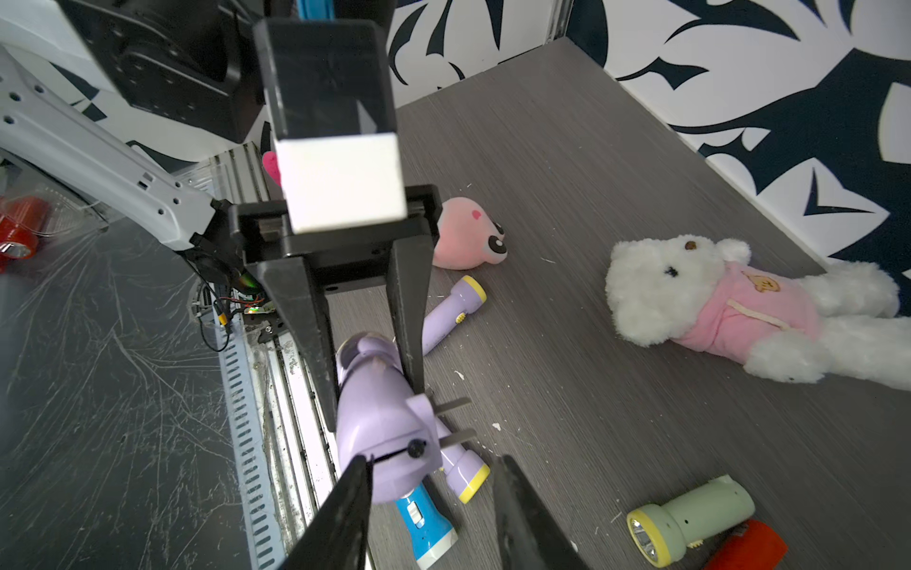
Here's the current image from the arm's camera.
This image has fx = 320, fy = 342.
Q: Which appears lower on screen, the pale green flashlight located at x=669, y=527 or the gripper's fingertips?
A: the pale green flashlight located at x=669, y=527
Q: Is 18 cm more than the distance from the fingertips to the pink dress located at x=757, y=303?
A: no
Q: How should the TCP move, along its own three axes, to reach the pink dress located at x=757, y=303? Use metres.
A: right by 0.338, down by 0.078 and forward by 0.237
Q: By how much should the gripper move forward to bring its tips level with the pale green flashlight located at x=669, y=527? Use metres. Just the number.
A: 0.121
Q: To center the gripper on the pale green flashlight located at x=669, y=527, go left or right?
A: right
